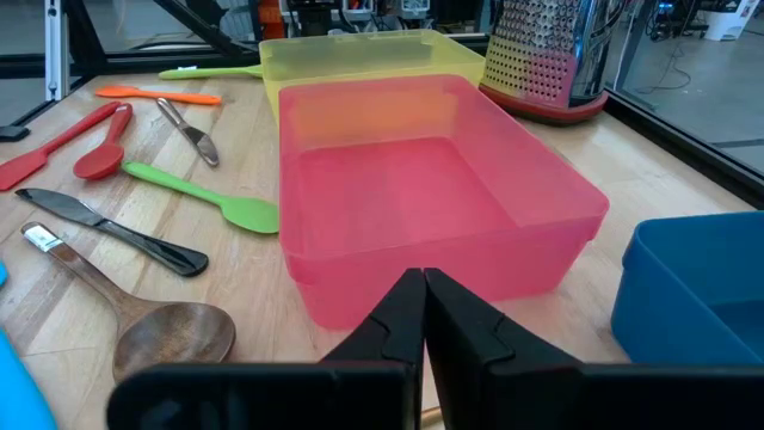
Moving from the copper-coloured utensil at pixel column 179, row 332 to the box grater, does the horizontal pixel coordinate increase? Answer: yes
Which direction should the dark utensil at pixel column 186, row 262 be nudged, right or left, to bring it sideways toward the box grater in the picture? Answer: right
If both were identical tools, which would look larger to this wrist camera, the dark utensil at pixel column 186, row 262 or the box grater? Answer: the dark utensil
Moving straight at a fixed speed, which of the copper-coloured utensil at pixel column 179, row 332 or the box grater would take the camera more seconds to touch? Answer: the box grater
